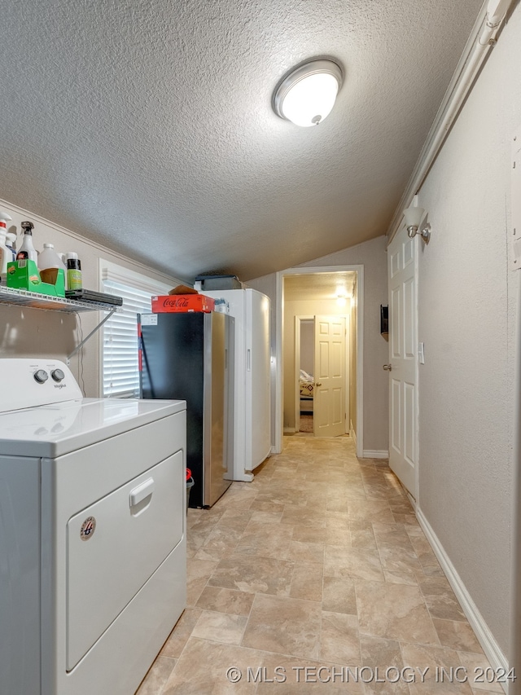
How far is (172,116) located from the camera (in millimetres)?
1328

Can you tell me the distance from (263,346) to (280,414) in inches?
39.2

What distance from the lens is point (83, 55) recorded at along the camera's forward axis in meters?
1.00

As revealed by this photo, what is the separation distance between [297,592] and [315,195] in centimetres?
236

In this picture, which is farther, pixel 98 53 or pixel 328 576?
pixel 328 576

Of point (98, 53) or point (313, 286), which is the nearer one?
point (98, 53)

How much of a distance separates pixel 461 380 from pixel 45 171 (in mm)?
2058

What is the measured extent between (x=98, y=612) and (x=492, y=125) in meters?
2.05

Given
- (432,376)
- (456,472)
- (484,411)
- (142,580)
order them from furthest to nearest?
(432,376)
(456,472)
(484,411)
(142,580)

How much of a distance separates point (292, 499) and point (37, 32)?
9.24 ft

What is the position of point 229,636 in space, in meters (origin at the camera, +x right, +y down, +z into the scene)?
(-0.12, 1.15, 1.33)

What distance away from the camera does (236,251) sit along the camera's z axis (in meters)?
2.95

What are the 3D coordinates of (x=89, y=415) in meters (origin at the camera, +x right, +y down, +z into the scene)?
(-0.57, 0.23, 1.12)

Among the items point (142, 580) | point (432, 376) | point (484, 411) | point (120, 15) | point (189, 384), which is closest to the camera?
point (120, 15)

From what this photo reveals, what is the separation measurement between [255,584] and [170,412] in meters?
1.01

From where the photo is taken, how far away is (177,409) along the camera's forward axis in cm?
137

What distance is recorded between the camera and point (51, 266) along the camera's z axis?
60.2 inches

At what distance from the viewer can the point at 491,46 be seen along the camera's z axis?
48.4 inches

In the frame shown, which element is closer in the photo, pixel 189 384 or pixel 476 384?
pixel 476 384

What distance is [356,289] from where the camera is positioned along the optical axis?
4297mm

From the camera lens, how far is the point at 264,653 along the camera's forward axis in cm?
125

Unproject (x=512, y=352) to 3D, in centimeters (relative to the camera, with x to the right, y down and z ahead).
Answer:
(85, 2, 112)

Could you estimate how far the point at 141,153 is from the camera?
1.47 metres
